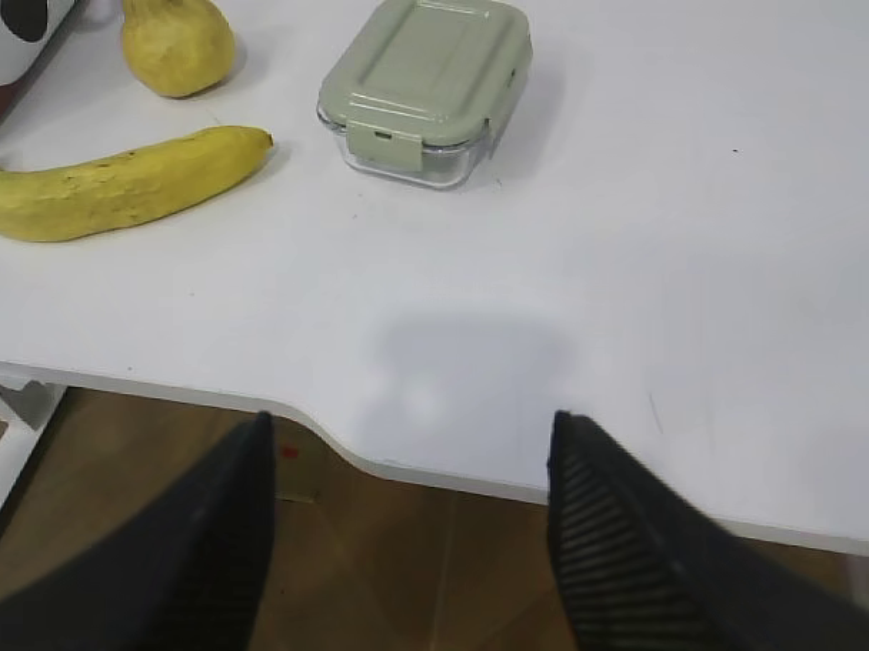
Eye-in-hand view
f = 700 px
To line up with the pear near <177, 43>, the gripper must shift left.
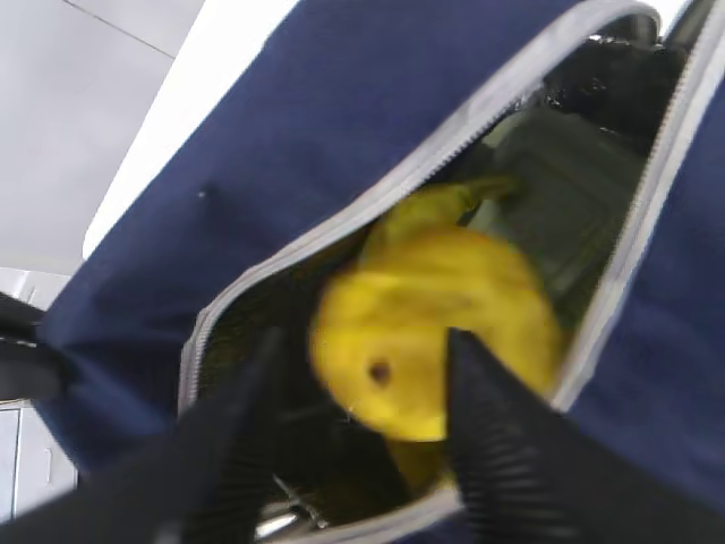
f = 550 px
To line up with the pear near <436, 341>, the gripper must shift right.
